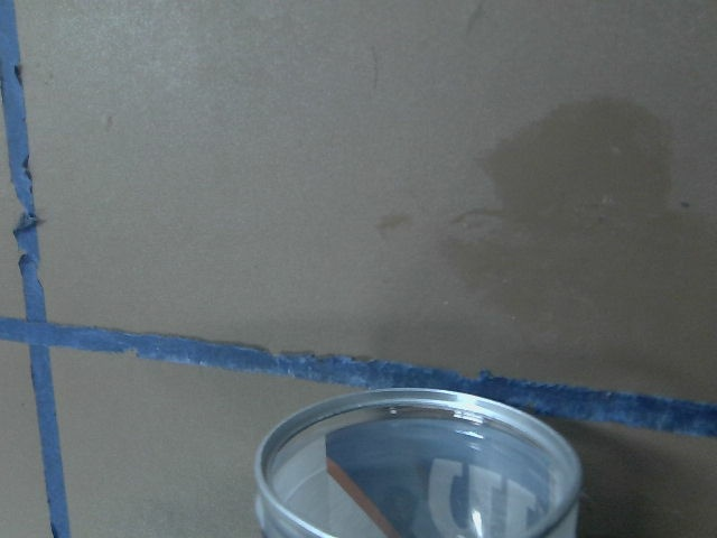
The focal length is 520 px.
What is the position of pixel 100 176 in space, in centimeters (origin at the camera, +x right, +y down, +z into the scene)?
(-9.2, -3.4, 18.4)

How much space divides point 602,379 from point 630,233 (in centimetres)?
4.2

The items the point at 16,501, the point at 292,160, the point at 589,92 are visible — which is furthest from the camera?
the point at 16,501

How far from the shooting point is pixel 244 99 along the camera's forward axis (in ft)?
0.538

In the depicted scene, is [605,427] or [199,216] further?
[199,216]

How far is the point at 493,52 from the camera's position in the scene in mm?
141

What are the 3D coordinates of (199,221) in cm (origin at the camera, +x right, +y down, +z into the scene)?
(-5.4, -1.7, 17.6)

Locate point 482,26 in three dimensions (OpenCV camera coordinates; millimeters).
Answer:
(33, -67, 141)

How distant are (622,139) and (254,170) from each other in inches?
4.22

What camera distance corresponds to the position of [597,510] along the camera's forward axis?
15.6 cm

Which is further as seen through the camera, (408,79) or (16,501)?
(16,501)

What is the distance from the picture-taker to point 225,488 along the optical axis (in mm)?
194

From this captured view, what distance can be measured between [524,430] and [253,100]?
0.420ft

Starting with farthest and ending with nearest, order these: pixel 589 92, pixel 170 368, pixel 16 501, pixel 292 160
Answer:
1. pixel 16 501
2. pixel 170 368
3. pixel 292 160
4. pixel 589 92

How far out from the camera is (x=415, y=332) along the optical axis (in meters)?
0.162

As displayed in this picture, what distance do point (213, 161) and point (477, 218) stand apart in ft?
0.285

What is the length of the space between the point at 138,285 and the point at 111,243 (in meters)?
0.018

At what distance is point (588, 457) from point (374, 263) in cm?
8.6

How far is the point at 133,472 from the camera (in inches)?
8.08

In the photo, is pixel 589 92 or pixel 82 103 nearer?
pixel 589 92

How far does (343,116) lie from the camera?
0.156 metres

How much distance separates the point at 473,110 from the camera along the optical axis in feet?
0.478

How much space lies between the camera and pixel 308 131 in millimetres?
160
